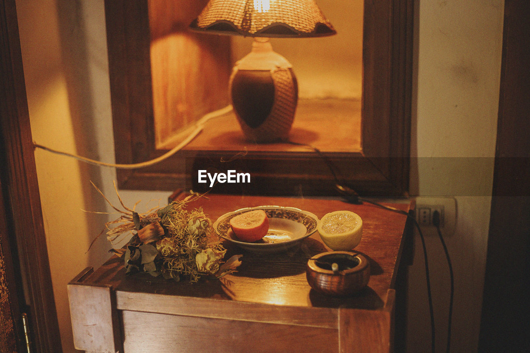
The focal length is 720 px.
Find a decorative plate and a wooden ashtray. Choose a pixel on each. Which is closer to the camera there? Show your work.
Decorative plate: at (278, 228), depth ≈ 133.7 cm
Wooden ashtray: at (338, 272), depth ≈ 107.9 cm
Comparison: 107.9 < 133.7
Answer: wooden ashtray
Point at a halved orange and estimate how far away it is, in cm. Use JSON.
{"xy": [250, 225], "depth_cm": 125.2}
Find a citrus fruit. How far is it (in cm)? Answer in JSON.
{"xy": [340, 230], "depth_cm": 122.7}
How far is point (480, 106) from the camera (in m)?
1.499
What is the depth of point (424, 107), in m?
1.524
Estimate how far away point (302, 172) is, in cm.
160.0
